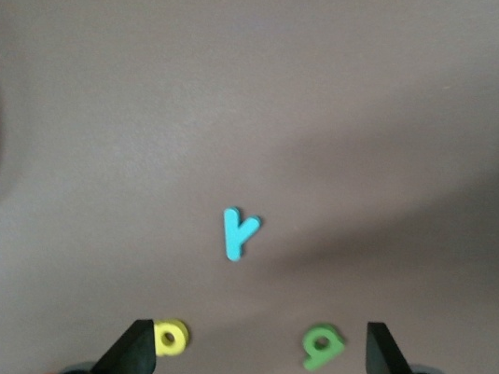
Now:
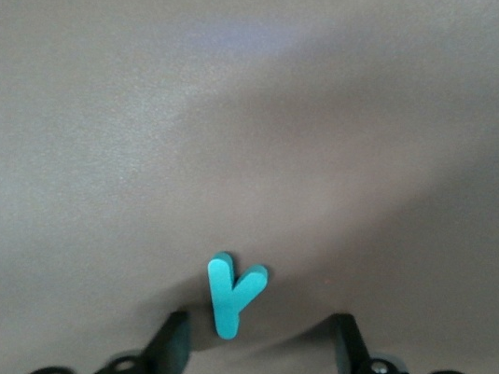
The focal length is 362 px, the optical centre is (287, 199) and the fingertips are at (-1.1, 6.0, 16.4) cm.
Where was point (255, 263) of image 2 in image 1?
[254, 214]
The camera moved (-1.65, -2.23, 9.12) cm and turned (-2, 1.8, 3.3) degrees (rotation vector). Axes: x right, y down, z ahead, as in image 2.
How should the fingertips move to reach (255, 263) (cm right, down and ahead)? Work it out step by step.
Match in image 1: (254, 214)
Lens distortion: small
With the camera's turn undone = (254, 214) rotated by (2, -1.8, -3.3) degrees = (243, 204)
Disparity in y = 204 - 263 = -59 px
Pixels from centre = 204 - 199 = 5 px
Depth = (focal length * move down - pixels from centre * move ahead) / disparity = (362 * (-2.23) - 5 * 9.12) / (-59) = (-807.26 - 45.6) / (-59) = -852.86 / (-59) = 14.5 cm
Right of the camera = (x - centre x) * depth / focal length = (255 - 287) * 14.5 / 362 = -1.3 cm
Down from the camera = (y - centre y) * depth / focal length = (263 - 199) * 14.5 / 362 = 2.6 cm
From the fingertips = (right, down, depth) - fingertips = (-1.3, 2.6, 14.5) - (-1.1, 6.0, 16.4) = (-0.2, -3.4, -1.9) cm
Is that point where the fingertips would close? no
